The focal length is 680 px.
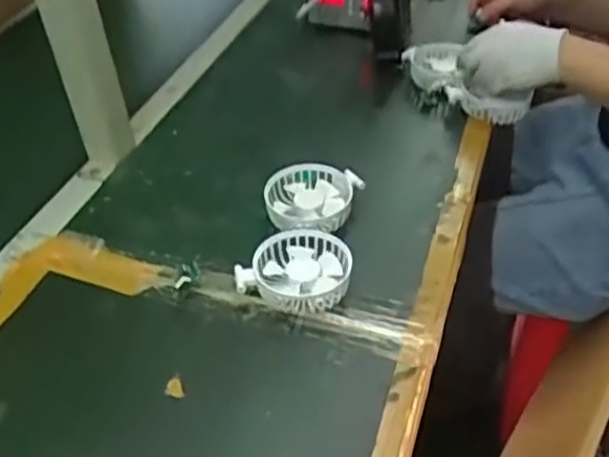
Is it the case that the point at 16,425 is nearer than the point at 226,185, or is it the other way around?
the point at 16,425

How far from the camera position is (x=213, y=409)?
54.1 centimetres

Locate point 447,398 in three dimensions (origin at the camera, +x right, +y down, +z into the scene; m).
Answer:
(0.244, 0.291, 1.150)

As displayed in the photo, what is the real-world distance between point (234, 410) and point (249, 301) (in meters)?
0.109

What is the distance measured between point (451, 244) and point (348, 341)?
0.564 feet

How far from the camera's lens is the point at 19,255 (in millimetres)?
679

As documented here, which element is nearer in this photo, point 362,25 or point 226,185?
point 226,185

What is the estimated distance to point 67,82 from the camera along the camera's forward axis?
0.721 meters

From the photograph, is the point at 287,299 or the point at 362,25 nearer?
the point at 287,299

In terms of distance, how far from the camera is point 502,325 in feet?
3.458

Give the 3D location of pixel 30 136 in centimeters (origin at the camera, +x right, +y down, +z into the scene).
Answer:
(-29.8, -10.0, 76.1)

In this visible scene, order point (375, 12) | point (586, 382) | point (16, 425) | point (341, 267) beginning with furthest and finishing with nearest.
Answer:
point (586, 382) → point (375, 12) → point (341, 267) → point (16, 425)

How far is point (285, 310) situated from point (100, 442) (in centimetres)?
18.2

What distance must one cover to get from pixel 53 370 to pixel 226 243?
194 millimetres

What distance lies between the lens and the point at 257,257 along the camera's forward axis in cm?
62.0

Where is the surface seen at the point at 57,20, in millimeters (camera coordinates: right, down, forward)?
(-240, -202, 675)

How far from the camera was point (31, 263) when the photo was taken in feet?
2.191

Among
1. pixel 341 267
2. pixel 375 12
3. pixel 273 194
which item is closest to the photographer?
pixel 341 267

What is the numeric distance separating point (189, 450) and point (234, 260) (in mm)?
178

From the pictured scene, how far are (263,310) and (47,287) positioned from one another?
20.8 centimetres

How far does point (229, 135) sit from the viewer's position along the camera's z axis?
0.843 meters

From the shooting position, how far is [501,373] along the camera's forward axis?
112.0 centimetres

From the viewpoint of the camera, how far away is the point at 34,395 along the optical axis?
558mm
